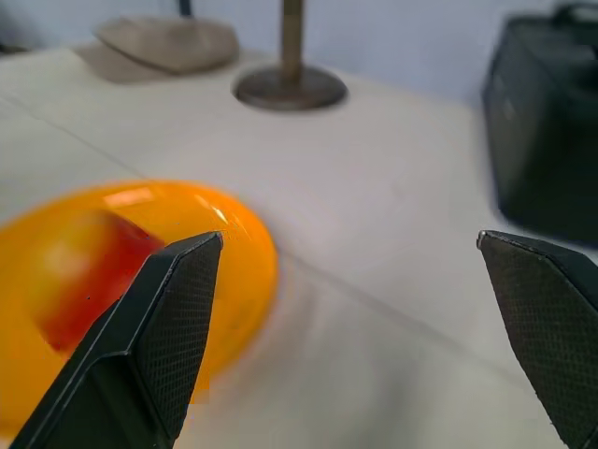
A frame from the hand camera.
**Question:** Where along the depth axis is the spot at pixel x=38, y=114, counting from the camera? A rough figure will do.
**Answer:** 46 cm

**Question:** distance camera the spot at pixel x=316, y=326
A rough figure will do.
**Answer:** 22 cm

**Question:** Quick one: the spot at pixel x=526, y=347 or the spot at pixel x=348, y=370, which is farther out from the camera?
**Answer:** the spot at pixel x=348, y=370

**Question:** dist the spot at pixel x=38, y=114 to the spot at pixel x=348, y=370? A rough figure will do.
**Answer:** 49 cm

